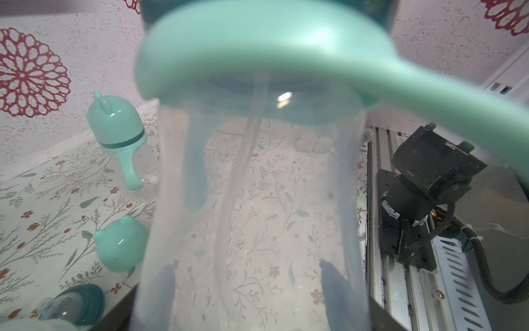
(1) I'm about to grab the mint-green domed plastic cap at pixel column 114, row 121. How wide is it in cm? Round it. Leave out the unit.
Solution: 7
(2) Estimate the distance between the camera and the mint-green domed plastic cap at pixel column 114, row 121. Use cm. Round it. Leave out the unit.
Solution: 26
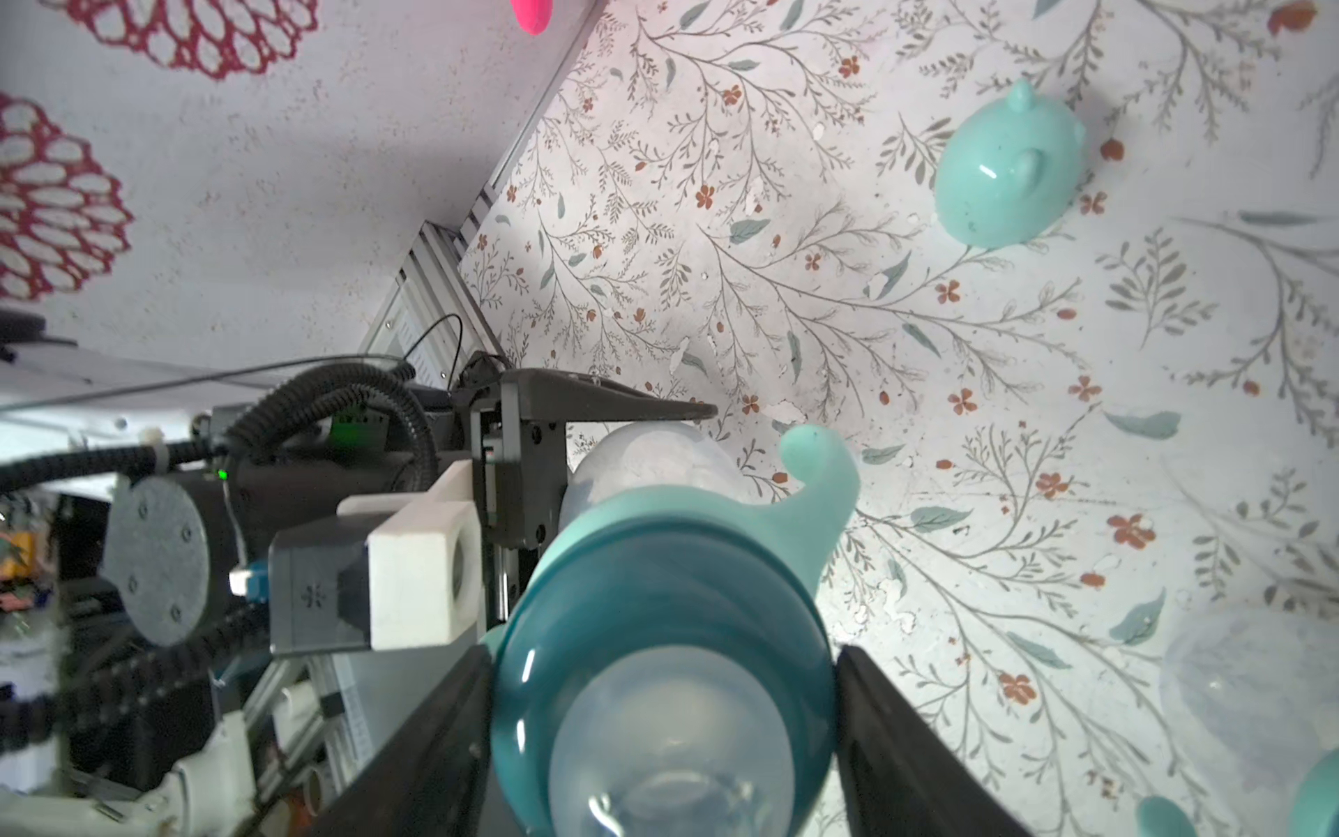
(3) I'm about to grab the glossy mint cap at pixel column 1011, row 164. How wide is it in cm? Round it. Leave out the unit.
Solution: 7
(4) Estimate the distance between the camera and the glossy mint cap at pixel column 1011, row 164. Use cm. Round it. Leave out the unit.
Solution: 23
